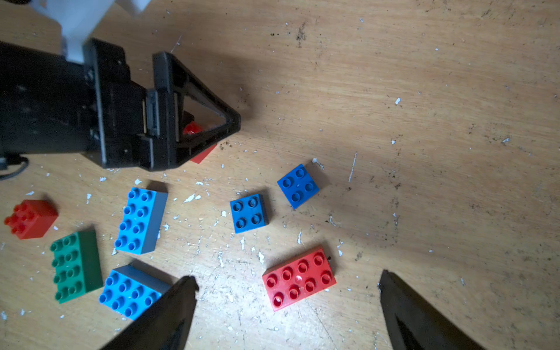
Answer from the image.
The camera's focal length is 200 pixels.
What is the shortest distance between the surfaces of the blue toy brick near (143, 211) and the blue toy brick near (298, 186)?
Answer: 131 millimeters
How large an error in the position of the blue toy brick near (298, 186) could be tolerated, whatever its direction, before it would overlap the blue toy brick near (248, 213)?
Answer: 21 millimeters
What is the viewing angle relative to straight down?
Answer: 13 degrees
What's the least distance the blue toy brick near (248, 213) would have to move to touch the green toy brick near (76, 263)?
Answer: 167 millimeters
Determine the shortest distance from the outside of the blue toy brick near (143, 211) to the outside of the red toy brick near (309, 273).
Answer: 128 millimeters
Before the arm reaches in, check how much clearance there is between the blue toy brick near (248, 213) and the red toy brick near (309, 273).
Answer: 36 millimeters
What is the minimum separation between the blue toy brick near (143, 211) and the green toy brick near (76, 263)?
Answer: 39 millimeters
